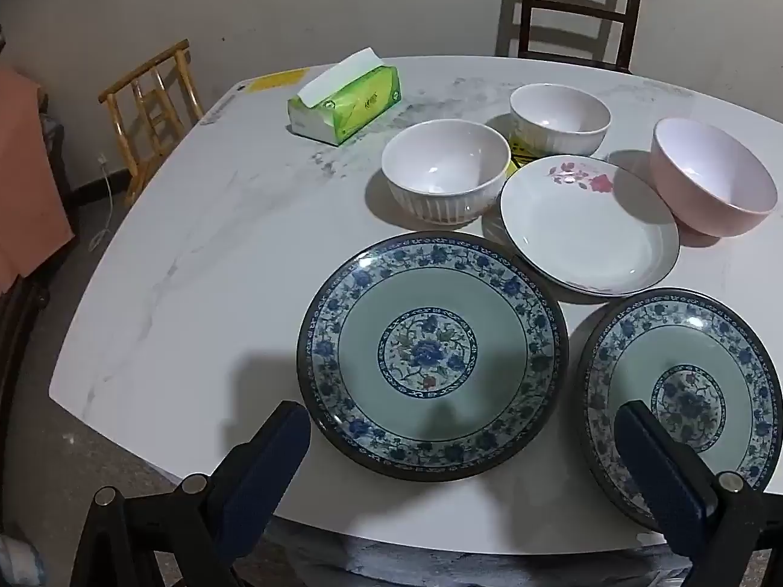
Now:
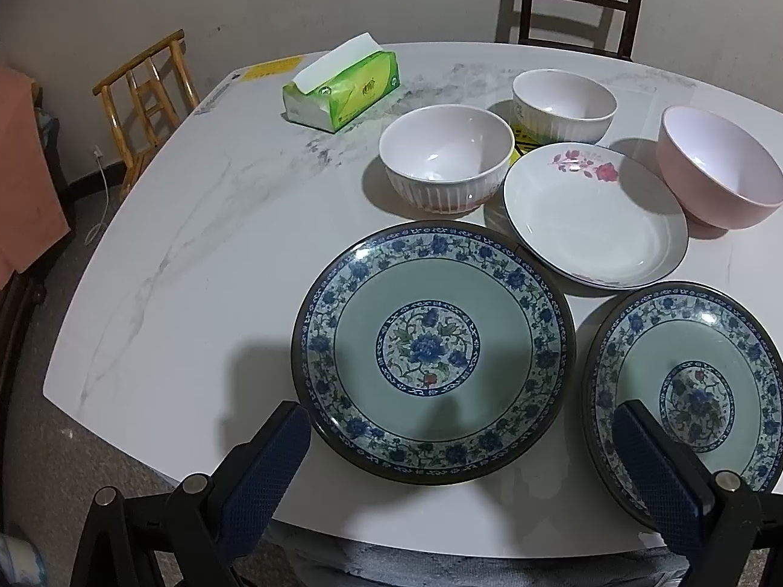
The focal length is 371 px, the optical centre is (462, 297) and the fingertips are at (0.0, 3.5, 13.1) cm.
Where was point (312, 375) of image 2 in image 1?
[316, 377]
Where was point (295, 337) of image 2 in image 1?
[301, 341]
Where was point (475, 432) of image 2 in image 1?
[472, 432]
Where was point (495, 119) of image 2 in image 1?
[492, 134]
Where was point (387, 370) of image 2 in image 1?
[388, 374]
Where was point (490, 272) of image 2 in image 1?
[487, 281]
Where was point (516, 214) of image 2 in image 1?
[513, 225]
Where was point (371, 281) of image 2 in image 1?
[374, 289]
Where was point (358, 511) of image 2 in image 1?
[360, 508]
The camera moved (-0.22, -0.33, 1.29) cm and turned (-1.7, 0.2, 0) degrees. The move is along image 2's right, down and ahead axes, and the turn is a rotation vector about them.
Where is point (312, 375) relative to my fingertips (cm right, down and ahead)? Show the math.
Match in image 1: (316, 377)
Lens distortion: small
Corrected for the turn = (316, 377) rotated by (1.7, -0.2, 0) degrees = (315, 366)
Parallax in y = 366 - 375 = -9 px, too small to triangulate
Estimated depth: about 23.8 cm
Right of the camera: about -10.4 cm
Down from the camera: about 5.4 cm
Offset = (right, down, depth) - fingertips = (-10.4, 5.4, 23.8) - (0.0, 3.5, 13.1) = (-10.4, 1.9, 10.7) cm
If I closed now, would that point be between the fingertips? no
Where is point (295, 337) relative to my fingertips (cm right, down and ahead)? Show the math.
Match in image 1: (301, 341)
Lens distortion: small
Corrected for the turn = (301, 341) rotated by (1.7, -0.2, 0) degrees = (300, 330)
Parallax in y = 330 - 337 = -7 px, too small to triangulate
Estimated depth: about 24.6 cm
Right of the camera: about -11.9 cm
Down from the camera: about 2.8 cm
Offset = (right, down, depth) - fingertips = (-11.9, 2.8, 24.6) - (0.0, 3.5, 13.1) = (-11.9, -0.7, 11.5) cm
If I closed now, would that point be between the fingertips? no
